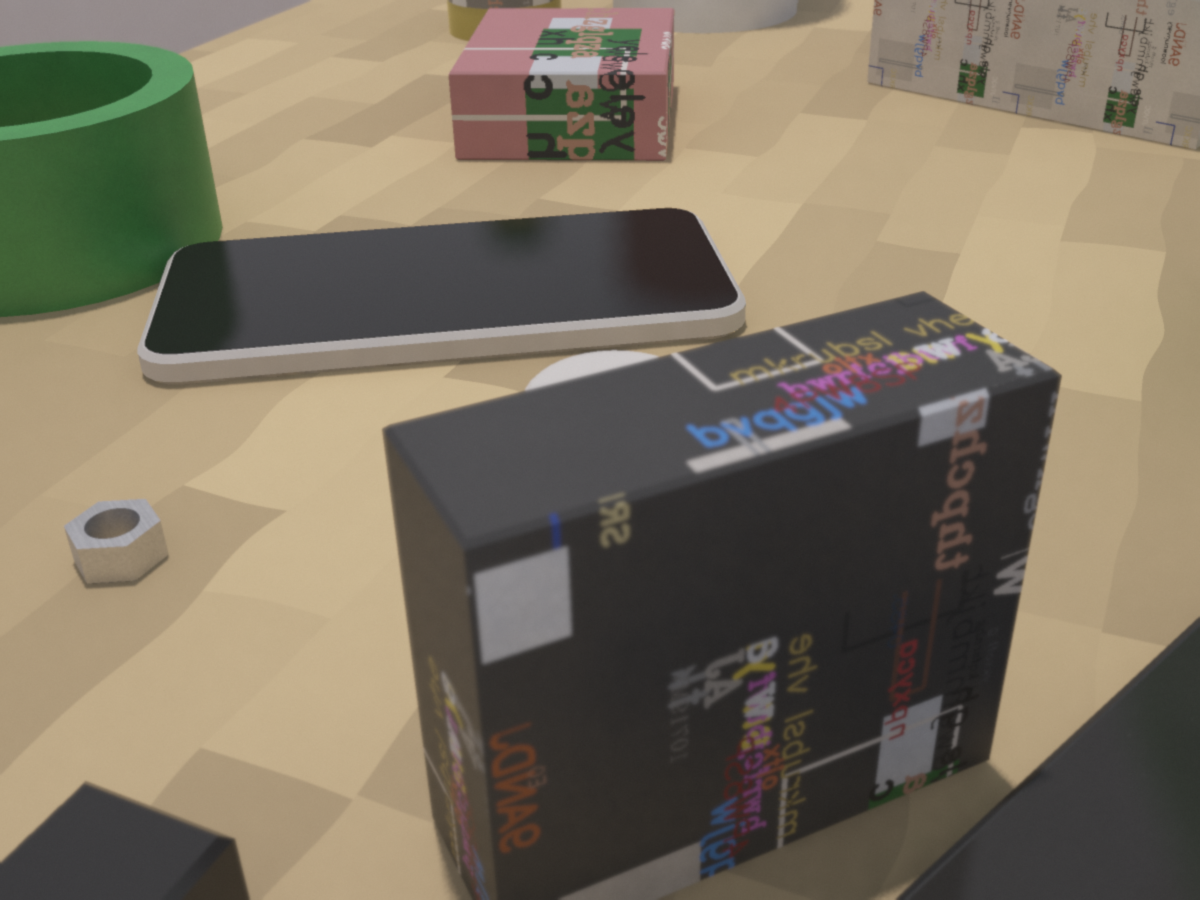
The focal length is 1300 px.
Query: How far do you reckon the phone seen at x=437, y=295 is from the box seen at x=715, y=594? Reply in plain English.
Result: The phone seen at x=437, y=295 and the box seen at x=715, y=594 are 7.7 inches apart.
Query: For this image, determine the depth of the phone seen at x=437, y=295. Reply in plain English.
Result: Judging by eye, the phone seen at x=437, y=295 is 13.3 inches from the camera.
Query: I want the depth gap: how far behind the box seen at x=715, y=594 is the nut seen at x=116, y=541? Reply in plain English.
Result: The depth offset of the nut seen at x=116, y=541 relative to the box seen at x=715, y=594 is 3.5 inches.
